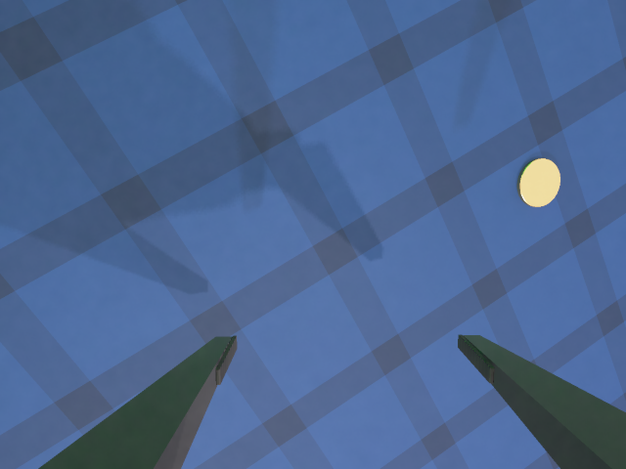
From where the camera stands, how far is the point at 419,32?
140 mm

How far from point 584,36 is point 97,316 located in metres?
0.21

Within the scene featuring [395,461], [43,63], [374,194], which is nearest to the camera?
[43,63]

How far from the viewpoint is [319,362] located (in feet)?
0.50

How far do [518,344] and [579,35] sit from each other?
0.436 feet

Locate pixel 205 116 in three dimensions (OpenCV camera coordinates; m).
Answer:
(-0.035, -0.039, 0.128)

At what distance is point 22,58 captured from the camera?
0.11 metres

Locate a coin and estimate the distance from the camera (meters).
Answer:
(538, 182), 0.162 meters

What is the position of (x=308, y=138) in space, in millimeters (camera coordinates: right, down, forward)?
(-2, -34, 137)

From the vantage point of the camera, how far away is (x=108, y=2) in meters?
0.12

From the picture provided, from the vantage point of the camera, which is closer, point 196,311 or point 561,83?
point 196,311

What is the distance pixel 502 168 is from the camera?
0.16 metres

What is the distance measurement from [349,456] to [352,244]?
0.301 feet

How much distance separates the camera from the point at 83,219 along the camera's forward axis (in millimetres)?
124

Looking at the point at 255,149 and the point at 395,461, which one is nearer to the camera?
the point at 255,149

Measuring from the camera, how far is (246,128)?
0.13m

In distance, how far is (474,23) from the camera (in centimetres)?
14.5

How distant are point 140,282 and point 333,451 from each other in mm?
105
